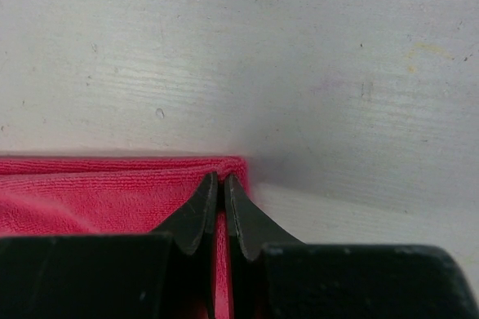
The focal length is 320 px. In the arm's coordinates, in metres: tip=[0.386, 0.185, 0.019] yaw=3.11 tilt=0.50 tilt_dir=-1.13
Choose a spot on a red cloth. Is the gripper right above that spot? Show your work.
Red cloth: at (8, 197)
Where the gripper would land: (226, 171)
Error right in the image ≈ -0.131 m
Error up in the image ≈ -0.030 m
Image right, in the arm's axes = (cos(yaw), sin(yaw)) = (cos(3.11), sin(3.11)) = (-1.000, 0.032)
Image up, in the arm's axes = (-sin(yaw), cos(yaw)) = (-0.032, -1.000)
Move = error right × image right + error up × image up = -0.131 × (-1.000, 0.032) + (-0.030) × (-0.032, -1.000) = (0.132, 0.026) m
New position = tip + move = (0.386, 0.185) + (0.132, 0.026) = (0.518, 0.211) m
Length of the move = √(0.132² + 0.026²) = 0.135 m
Lined up (within 0.02 m)? 0.135 ≥ 0.02, so no
